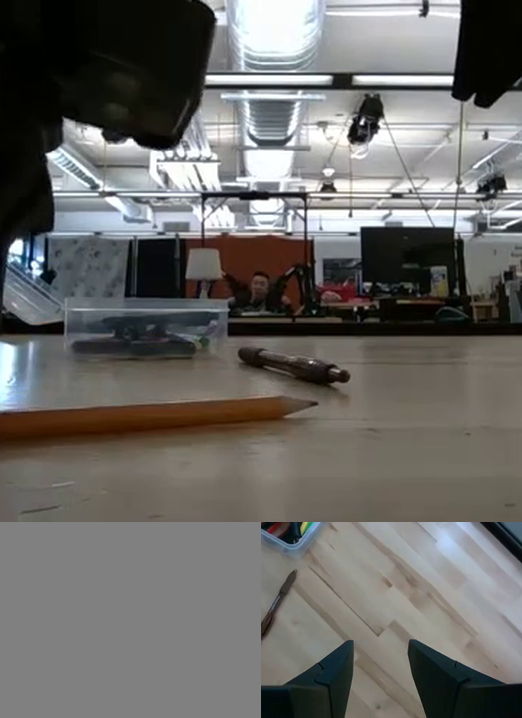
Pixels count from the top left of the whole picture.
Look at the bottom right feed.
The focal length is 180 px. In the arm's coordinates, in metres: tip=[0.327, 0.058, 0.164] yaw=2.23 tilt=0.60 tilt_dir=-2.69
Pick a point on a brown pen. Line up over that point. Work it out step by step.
Brown pen: at (271, 612)
Spot straight below the gripper: (358, 657)
Offset right in the image ≈ -0.136 m
Offset up in the image ≈ 0.066 m
Image right, in the arm's axes = (cos(yaw), sin(yaw)) = (cos(2.23), sin(2.23)) = (-0.612, 0.790)
Image up, in the arm's axes = (-sin(yaw), cos(yaw)) = (-0.790, -0.612)
Move = offset right × image right + offset up × image up = -0.136 × (-0.612, 0.790) + 0.066 × (-0.790, -0.612) = (0.031, -0.148) m
Goal = tip + move = (0.327, 0.058) + (0.031, -0.148) = (0.358, -0.090) m
Length of the move = √(0.031² + (-0.148)²) = 0.151 m
Lined up to begin with (within 0.02 m)? 0.151 ≥ 0.02, so no
